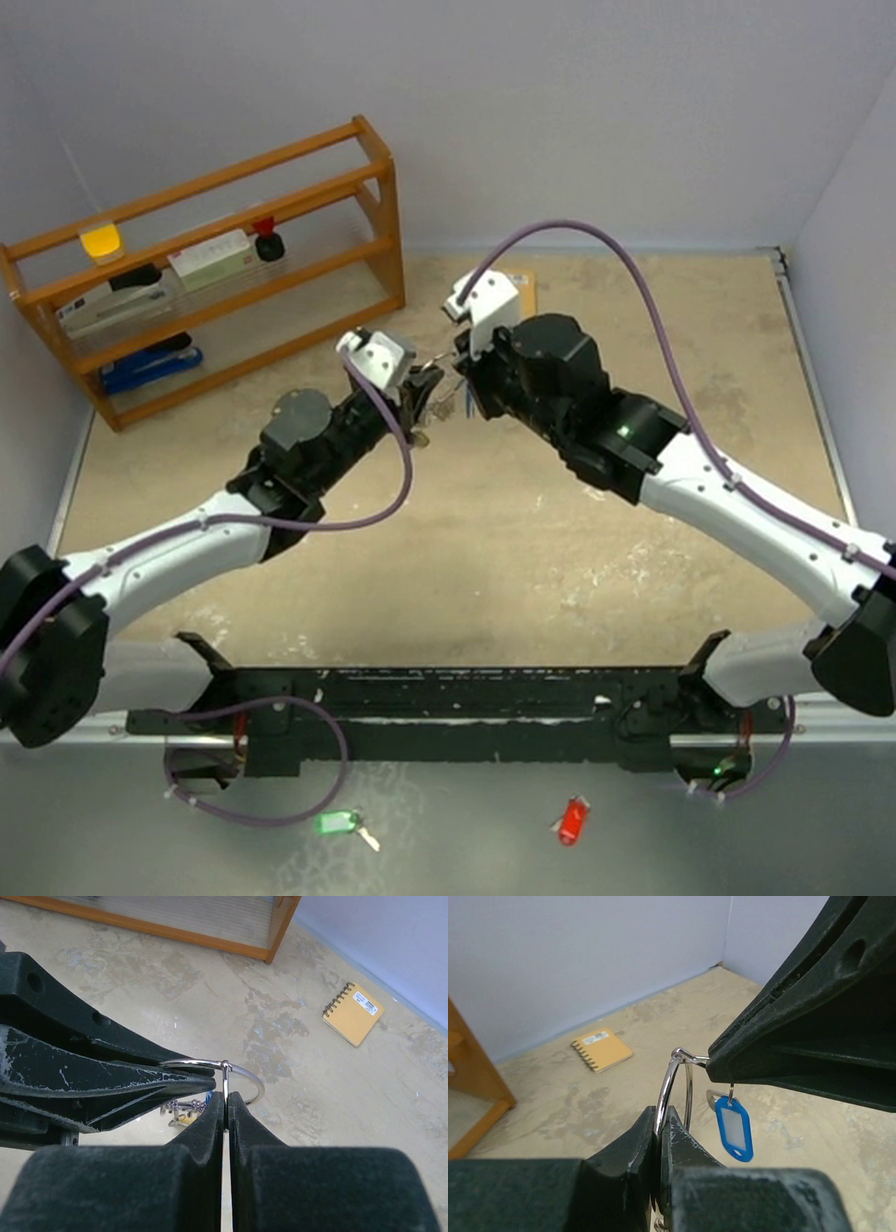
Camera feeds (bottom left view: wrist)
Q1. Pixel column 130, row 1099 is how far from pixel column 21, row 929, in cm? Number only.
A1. 48.4

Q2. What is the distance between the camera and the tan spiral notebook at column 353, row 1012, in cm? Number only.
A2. 49.1

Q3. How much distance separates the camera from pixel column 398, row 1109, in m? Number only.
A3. 0.462

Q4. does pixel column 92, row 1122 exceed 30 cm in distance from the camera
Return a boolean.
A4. false

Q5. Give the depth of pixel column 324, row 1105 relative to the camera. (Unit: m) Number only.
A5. 0.445

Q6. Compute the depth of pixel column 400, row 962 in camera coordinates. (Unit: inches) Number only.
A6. 20.1

